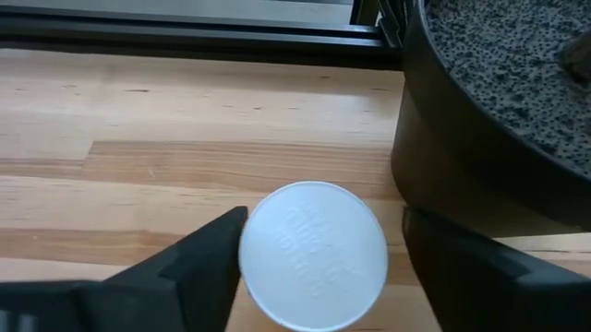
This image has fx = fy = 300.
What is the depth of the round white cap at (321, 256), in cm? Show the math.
Physical size ≈ 4.5 cm
Edges: (238, 256), (388, 256)
Size in the image = 388 − 238 = 150 px
Depth = focal length × physical size ÷ size in the image = 300 × 4.5 ÷ 150 = 9.0 cm
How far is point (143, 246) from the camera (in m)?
0.157
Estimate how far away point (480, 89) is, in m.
0.097
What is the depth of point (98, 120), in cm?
19.3
